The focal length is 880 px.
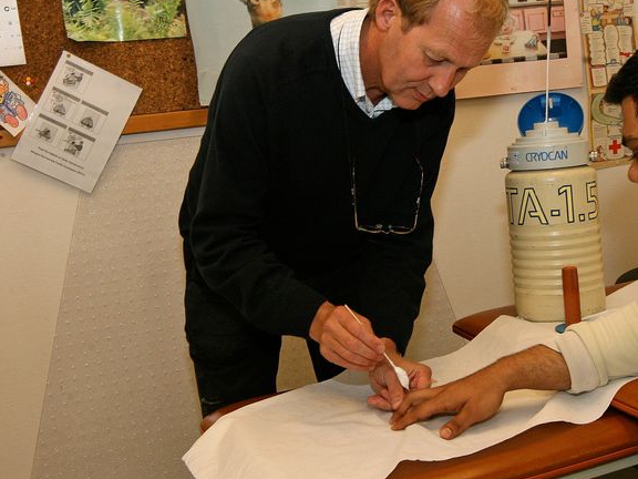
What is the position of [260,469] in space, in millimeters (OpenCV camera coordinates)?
(-78, 315, 1236)

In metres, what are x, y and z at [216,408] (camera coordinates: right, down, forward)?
(-0.20, 0.34, 1.82)

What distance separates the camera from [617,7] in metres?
2.54

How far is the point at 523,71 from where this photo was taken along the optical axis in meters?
2.46

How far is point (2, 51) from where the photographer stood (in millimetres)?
2054

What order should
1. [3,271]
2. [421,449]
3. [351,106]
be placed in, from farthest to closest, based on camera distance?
1. [3,271]
2. [351,106]
3. [421,449]

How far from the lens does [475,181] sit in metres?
2.48

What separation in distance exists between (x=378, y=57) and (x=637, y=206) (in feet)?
4.69

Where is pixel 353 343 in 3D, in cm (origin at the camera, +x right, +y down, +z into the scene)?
(5, 16, 138)

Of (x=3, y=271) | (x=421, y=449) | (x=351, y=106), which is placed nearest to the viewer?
(x=421, y=449)

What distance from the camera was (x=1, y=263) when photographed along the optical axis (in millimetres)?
2122

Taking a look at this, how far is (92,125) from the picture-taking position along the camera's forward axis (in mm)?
2122

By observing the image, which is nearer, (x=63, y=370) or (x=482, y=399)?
(x=482, y=399)

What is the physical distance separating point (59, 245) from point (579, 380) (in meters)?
1.31

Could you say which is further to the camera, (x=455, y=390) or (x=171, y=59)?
(x=171, y=59)

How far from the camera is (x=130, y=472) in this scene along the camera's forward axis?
2.24 meters

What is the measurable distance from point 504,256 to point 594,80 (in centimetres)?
59

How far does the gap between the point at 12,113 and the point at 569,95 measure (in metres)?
1.49

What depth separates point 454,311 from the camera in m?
2.49

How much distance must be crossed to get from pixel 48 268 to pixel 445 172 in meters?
1.06

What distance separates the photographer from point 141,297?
2220 mm

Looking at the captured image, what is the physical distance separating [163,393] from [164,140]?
24.7 inches

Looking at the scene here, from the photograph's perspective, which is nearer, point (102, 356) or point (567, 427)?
point (567, 427)
